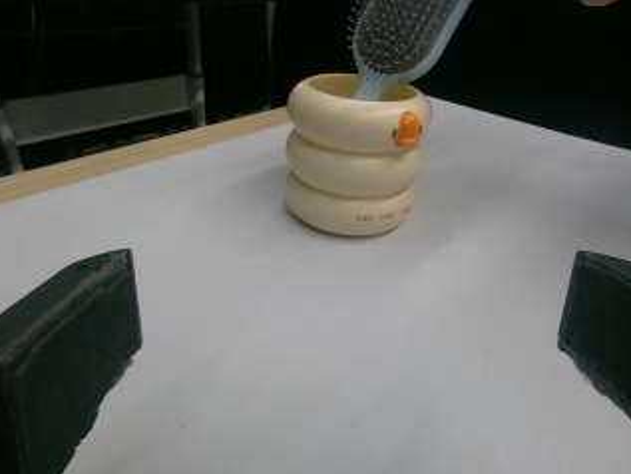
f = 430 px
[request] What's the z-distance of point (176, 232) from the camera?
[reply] 31.7 centimetres
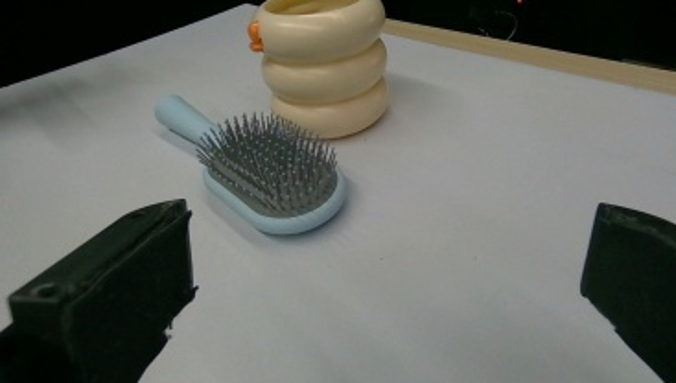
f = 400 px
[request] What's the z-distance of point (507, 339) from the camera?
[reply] 18.2 centimetres
